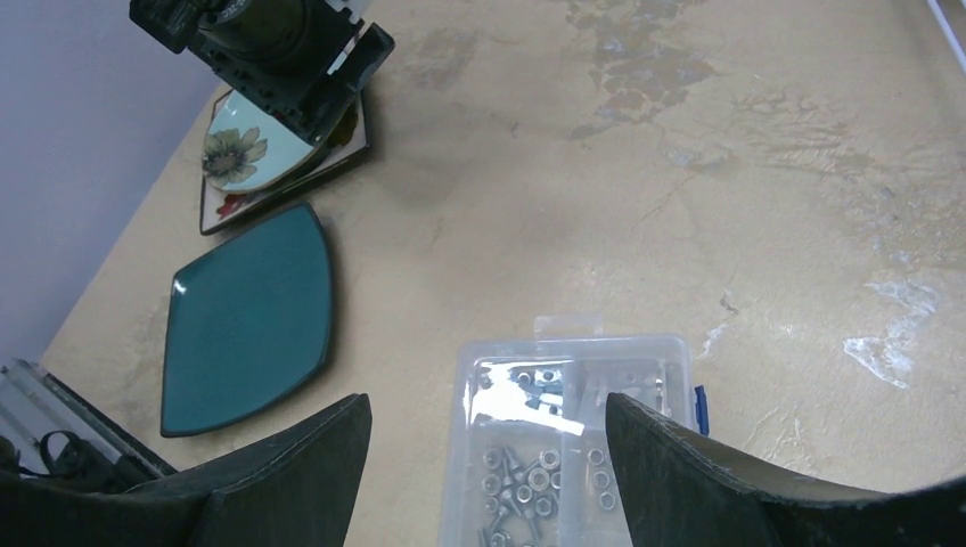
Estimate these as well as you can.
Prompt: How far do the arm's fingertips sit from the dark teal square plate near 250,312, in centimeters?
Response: Something like 35.4 centimeters.

